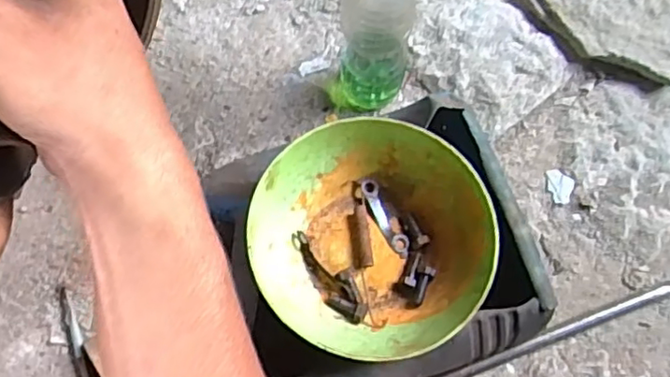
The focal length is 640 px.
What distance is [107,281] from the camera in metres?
0.24

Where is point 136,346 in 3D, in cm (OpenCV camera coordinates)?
(-7.6, 6.0, 24.3)

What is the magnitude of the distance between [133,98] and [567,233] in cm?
50.8

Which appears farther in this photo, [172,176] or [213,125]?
[213,125]

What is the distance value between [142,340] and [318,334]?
0.29 meters

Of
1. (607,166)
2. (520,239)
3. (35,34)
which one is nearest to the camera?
(35,34)

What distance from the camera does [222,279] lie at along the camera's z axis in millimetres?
248

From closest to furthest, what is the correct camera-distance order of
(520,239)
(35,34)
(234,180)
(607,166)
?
(35,34) < (520,239) < (234,180) < (607,166)

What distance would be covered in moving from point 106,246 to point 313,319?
0.995 feet

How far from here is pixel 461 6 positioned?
687 millimetres

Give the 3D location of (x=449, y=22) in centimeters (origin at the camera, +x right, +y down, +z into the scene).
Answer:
(12.4, -17.8, 68.4)

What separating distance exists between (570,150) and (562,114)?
0.132 feet

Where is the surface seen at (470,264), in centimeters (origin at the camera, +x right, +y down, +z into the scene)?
(11.4, 6.3, 53.4)

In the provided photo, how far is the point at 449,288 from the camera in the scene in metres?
0.54

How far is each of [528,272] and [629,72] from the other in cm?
27.9

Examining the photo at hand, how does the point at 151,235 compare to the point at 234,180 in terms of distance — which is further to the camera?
the point at 234,180

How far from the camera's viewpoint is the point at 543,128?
0.66m

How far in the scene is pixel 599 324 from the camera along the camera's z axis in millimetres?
593

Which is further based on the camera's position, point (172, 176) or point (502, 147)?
point (502, 147)

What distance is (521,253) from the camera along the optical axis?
533 mm

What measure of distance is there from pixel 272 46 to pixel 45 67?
49.5 centimetres

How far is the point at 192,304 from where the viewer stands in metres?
0.24

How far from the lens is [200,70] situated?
0.69 meters
